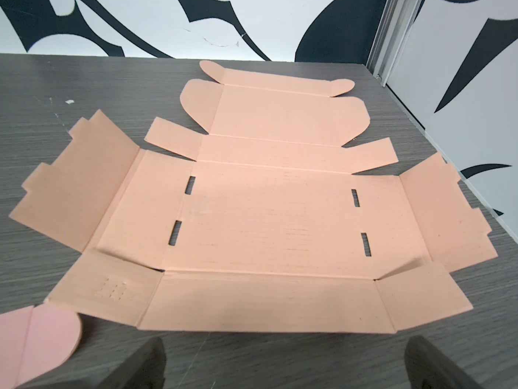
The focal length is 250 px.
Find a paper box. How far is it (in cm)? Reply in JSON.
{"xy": [248, 238], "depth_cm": 18.3}
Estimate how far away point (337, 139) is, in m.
0.264
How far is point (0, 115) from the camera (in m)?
0.238
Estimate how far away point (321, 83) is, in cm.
34.3
